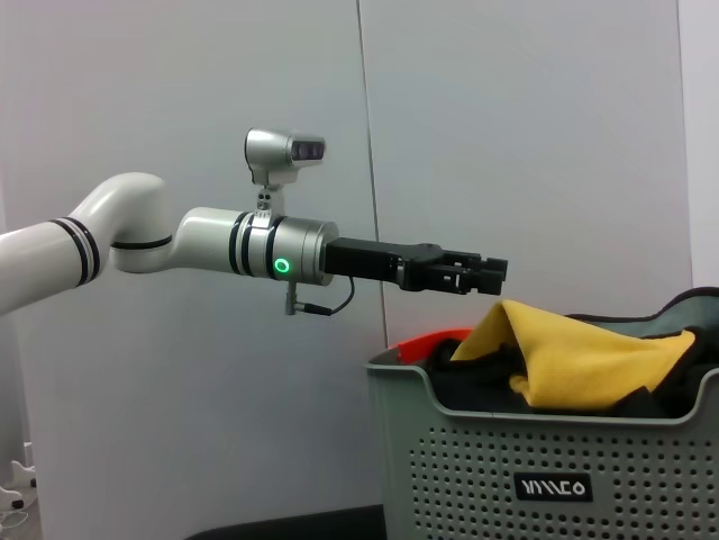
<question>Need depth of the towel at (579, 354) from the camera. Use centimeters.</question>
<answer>About 54.8 centimeters.</answer>
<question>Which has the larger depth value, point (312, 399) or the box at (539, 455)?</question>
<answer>Point (312, 399).</answer>
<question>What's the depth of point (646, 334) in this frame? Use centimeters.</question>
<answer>About 68.0 centimeters.</answer>
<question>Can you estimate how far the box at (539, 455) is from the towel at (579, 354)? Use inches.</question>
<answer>About 3.3 inches.</answer>
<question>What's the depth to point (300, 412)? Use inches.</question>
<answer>About 31.3 inches.</answer>
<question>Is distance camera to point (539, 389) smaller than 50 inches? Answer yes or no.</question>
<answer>Yes.</answer>
